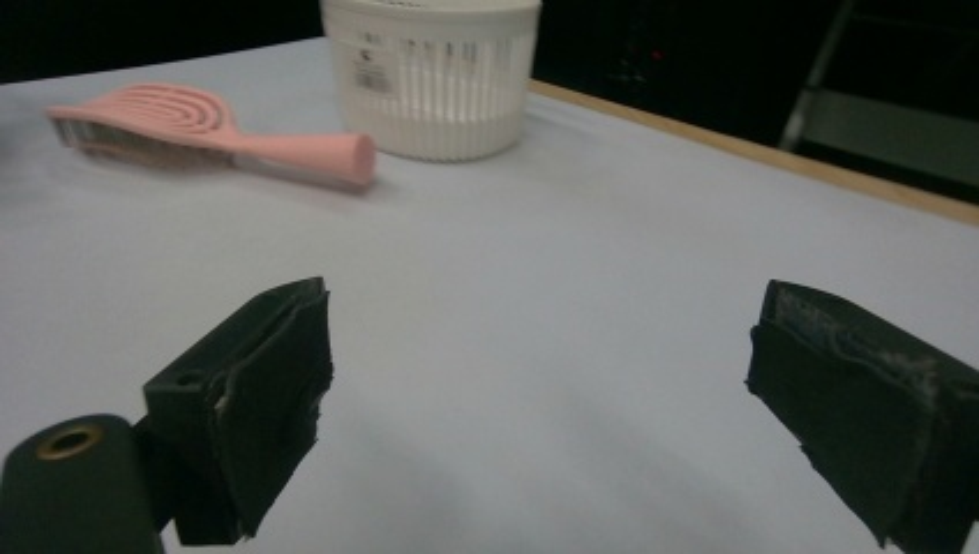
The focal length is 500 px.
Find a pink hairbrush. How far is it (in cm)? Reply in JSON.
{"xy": [158, 123], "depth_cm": 31.9}
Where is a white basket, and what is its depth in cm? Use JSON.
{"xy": [432, 56], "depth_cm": 31.2}
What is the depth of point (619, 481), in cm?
16.9
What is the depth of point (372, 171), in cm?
34.7
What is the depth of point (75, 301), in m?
0.228
